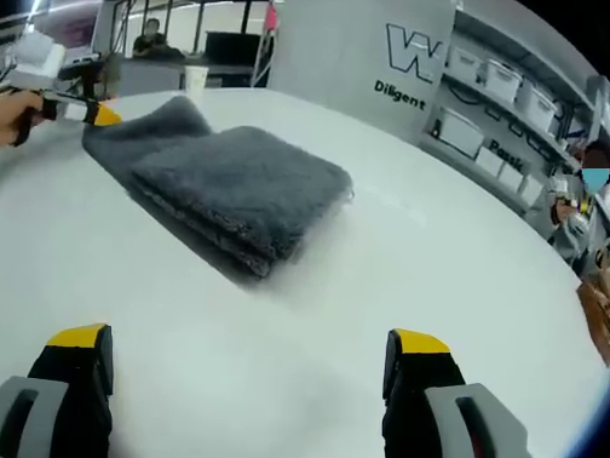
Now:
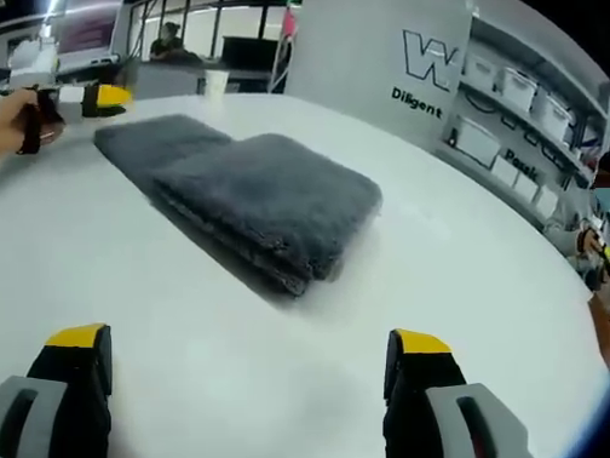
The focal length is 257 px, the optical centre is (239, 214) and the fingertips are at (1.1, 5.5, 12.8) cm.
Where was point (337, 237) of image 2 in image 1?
[299, 221]
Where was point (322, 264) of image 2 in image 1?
[284, 246]
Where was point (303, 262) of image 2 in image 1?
[265, 243]
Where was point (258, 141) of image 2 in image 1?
[231, 133]
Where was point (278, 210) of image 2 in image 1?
[245, 197]
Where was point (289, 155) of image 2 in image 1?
[260, 146]
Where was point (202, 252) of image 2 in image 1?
[179, 242]
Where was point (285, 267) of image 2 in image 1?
[249, 249]
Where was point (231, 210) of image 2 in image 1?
[200, 198]
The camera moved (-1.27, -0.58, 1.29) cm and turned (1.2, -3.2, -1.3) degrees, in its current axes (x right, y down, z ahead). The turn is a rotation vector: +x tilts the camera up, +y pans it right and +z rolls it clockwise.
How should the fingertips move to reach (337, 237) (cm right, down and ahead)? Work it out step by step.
In image 1: (299, 221)
Lens distortion: too large to triangulate
Depth: about 16.3 cm
Right of the camera: about 6.6 cm
Down from the camera: about 1.6 cm
Offset = (right, down, depth) - fingertips = (6.6, 1.6, 16.3) - (1.1, 5.5, 12.8) = (5.5, -3.9, 3.5) cm
Between the fingers? no
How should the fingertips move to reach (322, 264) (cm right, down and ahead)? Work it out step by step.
In image 1: (284, 246)
Lens distortion: too large to triangulate
Depth: about 15.0 cm
Right of the camera: about 5.1 cm
Down from the camera: about 3.1 cm
Offset = (right, down, depth) - fingertips = (5.1, 3.1, 15.0) - (1.1, 5.5, 12.8) = (4.0, -2.4, 2.2) cm
Between the fingers? no
